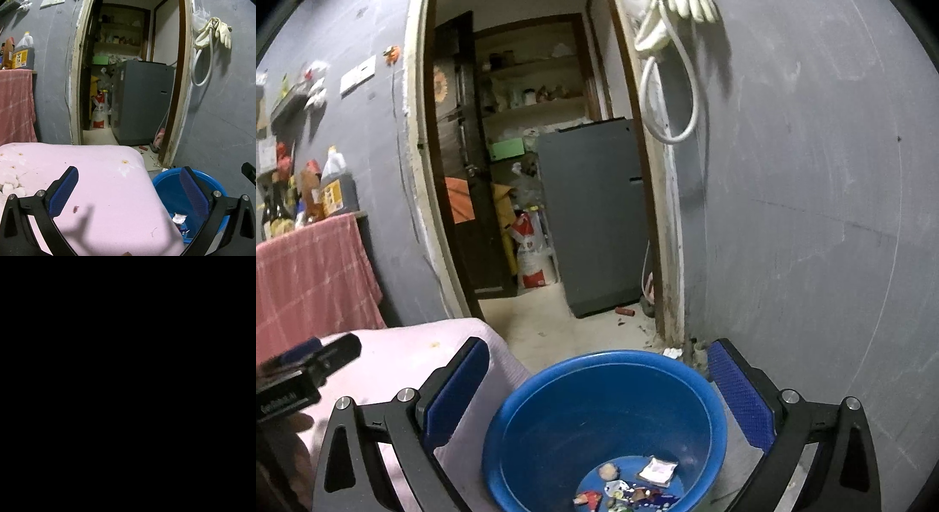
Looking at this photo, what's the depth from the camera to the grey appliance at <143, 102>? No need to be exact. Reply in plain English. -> From the lens, the grey appliance at <143, 102> is about 1.09m away.
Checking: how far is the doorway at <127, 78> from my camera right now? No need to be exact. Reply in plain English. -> The doorway at <127, 78> lies at roughly 0.96m from the camera.
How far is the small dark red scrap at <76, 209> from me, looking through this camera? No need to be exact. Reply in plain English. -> From the lens, the small dark red scrap at <76, 209> is about 0.13m away.
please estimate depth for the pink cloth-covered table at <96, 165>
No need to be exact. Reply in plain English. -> The z-distance from the camera to the pink cloth-covered table at <96, 165> is 0.24m.
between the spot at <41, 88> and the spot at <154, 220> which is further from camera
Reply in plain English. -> Measured from the camera, the farther of the spot at <41, 88> and the spot at <154, 220> is the spot at <41, 88>.
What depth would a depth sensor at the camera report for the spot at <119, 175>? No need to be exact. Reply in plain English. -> The spot at <119, 175> is at a depth of 0.22m.
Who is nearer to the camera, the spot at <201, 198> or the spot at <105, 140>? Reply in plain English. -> Between the spot at <105, 140> and the spot at <201, 198>, the nearer to the camera turns out to be the spot at <201, 198>.
